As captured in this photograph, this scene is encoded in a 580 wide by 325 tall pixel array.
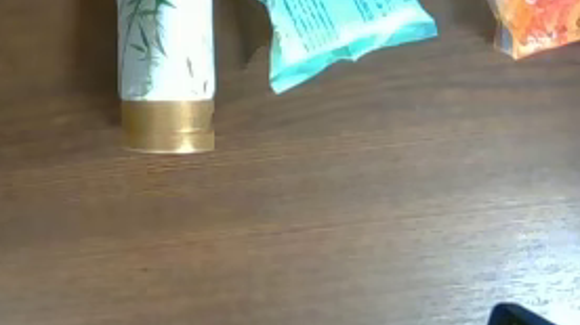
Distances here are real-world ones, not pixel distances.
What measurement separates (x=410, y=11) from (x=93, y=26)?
6.37 inches

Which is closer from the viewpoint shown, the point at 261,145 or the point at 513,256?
the point at 261,145

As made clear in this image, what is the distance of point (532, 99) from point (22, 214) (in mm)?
293

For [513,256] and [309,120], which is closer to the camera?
[309,120]

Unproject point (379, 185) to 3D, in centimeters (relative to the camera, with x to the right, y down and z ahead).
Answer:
(4.8, 1.2, 40.6)

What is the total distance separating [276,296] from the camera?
0.409 meters

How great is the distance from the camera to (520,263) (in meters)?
0.435

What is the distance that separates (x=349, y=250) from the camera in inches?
16.21

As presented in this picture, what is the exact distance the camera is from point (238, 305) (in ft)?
1.331

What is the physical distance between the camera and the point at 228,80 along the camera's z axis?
14.72 inches

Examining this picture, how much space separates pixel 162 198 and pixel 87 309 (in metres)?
0.080

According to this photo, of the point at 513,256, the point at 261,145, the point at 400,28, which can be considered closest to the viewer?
the point at 400,28

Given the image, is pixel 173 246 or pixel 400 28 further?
pixel 173 246

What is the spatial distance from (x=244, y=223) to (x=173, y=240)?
0.042 metres

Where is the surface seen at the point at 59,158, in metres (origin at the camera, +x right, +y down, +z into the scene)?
(-0.127, -0.002, 0.364)

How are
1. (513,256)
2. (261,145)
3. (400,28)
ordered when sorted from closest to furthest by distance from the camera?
(400,28) < (261,145) < (513,256)

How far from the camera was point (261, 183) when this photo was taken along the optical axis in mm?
392

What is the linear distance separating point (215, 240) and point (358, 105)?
0.110m

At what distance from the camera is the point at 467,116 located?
1.335ft

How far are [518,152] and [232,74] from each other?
168mm

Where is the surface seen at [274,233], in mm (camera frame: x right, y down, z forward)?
(-11, 40, 400)

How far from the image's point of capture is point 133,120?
0.326m

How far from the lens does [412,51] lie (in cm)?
39.2
